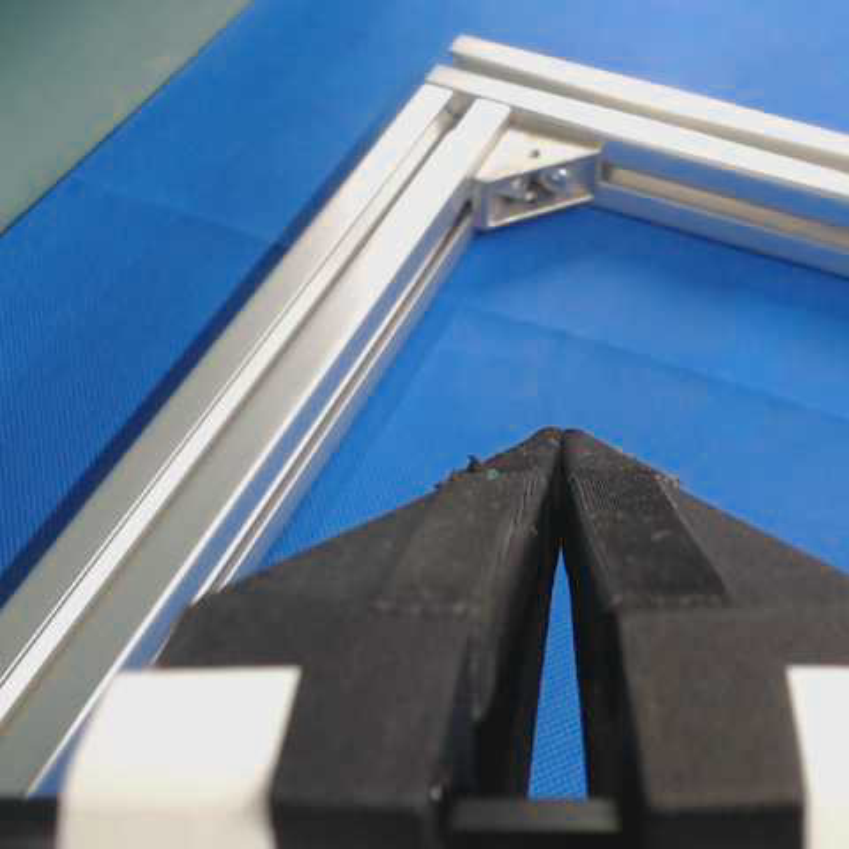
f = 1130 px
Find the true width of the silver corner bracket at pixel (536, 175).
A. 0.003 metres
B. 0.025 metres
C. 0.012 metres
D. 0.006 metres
B
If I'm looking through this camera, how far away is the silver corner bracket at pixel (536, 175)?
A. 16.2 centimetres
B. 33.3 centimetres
B
